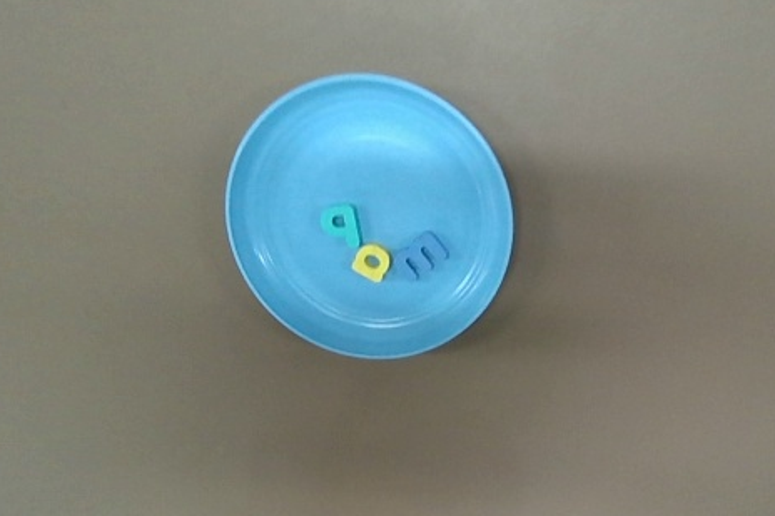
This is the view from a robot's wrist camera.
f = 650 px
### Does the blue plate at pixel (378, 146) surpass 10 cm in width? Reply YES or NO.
YES.

